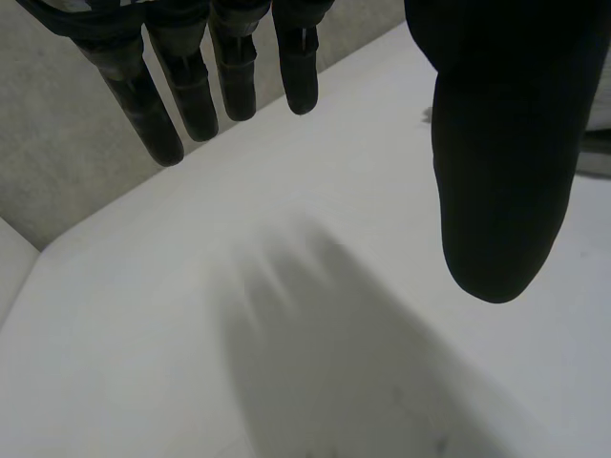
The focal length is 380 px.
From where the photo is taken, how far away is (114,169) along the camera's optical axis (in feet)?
1.964

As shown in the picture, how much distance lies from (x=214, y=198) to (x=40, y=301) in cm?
23.8

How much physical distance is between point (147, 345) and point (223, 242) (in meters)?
0.118

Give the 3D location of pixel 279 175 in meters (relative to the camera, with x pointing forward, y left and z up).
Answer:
(0.439, 0.032, 0.067)

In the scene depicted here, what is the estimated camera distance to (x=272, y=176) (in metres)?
0.444

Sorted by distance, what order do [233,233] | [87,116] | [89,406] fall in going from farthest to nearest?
[87,116]
[233,233]
[89,406]

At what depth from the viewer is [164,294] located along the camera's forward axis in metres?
0.345

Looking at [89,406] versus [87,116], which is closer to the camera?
[89,406]

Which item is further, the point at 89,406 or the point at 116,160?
the point at 116,160

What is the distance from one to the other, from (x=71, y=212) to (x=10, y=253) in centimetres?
10.3

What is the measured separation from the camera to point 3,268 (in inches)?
19.56

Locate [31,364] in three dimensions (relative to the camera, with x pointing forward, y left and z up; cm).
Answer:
(34.8, 25.8, -12.4)

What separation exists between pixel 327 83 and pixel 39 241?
1.734 feet

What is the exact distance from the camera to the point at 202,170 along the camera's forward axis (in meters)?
0.547

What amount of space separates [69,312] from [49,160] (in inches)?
11.52

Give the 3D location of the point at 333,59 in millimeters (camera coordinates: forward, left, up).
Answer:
(660, -48, 305)

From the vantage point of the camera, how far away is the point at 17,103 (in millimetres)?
521

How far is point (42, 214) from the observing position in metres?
0.585

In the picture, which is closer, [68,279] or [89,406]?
[89,406]

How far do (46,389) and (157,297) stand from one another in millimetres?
113

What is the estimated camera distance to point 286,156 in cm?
47.1

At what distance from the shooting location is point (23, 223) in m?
0.580

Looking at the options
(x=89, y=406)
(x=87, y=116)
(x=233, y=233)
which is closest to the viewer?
(x=89, y=406)
